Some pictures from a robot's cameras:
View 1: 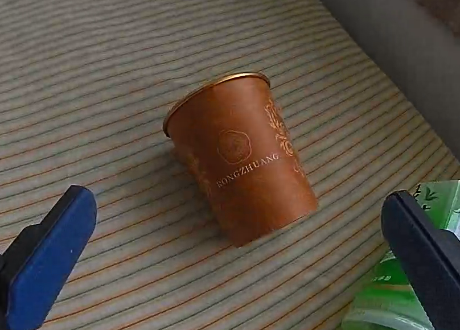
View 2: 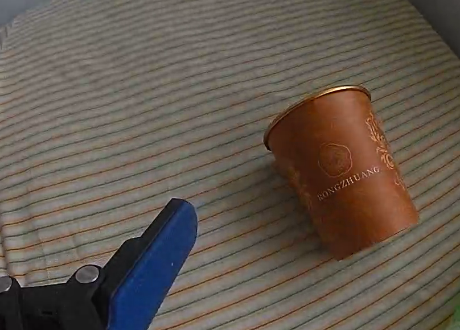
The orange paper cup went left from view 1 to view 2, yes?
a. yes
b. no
b.
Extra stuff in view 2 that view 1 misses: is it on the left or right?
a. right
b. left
b.
